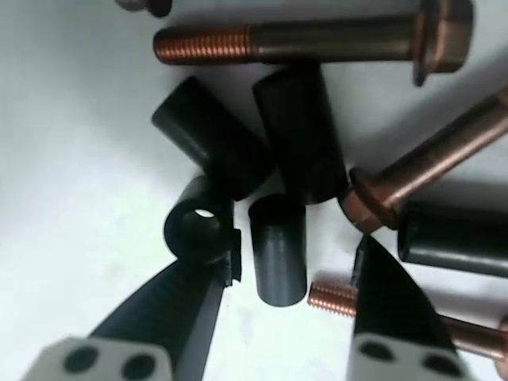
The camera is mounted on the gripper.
1. From end to end, how long is the black sleeve? In cm, please. Round it. Don't use digits.
Four centimetres.
2. Checking: how far is the black sleeve from my camera right now? In cm, please. Round it. Don't use digits.
Eleven centimetres.
3. Estimate the distance that separates the black sleeve at column 278, row 250 and the tabletop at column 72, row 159. In cm, please. Round it. Don't use digits.
Eight centimetres.
